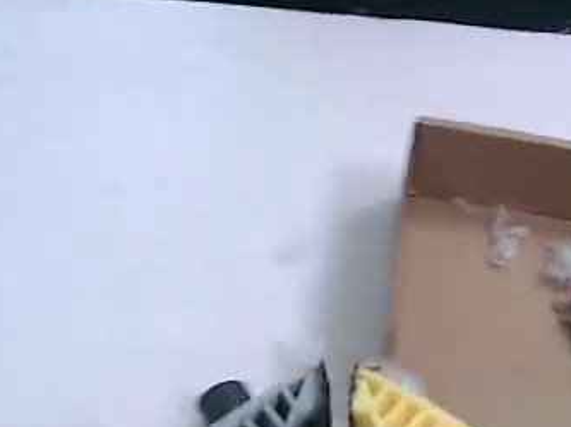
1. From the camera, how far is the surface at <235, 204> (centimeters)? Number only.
36.5
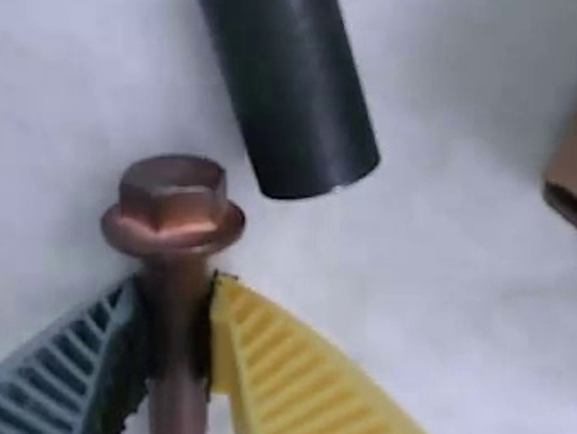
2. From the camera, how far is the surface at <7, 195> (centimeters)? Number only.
13.3
